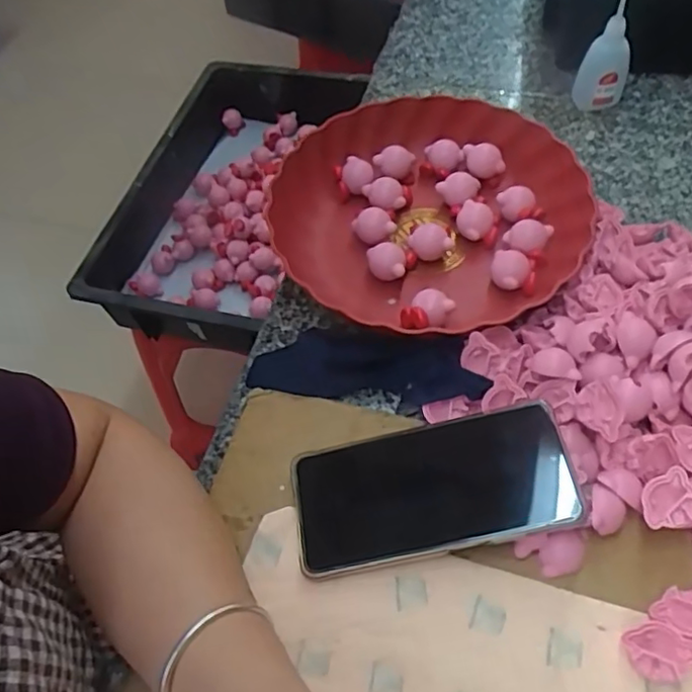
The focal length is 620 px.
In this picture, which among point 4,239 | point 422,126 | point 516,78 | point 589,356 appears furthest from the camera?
point 4,239

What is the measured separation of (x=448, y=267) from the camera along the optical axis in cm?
48.8

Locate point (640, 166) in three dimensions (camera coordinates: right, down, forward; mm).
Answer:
(253, -154, 535)

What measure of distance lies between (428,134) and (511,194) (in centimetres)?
9.7

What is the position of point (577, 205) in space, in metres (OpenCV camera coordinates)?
(0.173, -0.105, 0.466)

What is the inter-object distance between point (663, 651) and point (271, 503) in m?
0.229

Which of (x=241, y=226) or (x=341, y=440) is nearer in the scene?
(x=341, y=440)

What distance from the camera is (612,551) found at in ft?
1.198

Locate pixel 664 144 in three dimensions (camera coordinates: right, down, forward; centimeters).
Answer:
(28.0, -17.8, 54.9)

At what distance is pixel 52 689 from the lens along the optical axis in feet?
0.931

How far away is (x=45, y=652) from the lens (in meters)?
0.286

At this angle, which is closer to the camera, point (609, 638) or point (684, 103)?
point (609, 638)

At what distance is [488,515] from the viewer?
35.2 cm

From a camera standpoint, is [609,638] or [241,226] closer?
[609,638]

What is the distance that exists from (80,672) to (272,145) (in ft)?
2.402

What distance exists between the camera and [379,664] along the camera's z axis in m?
0.339

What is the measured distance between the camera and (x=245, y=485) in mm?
398

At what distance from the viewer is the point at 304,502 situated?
0.384 meters

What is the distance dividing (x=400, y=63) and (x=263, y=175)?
284 millimetres

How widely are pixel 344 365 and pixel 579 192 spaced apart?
0.218 m

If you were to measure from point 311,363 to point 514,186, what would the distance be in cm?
21.6

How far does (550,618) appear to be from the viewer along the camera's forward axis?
0.348 m

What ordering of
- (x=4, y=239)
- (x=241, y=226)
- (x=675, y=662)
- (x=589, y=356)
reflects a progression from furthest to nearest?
(x=4, y=239), (x=241, y=226), (x=589, y=356), (x=675, y=662)
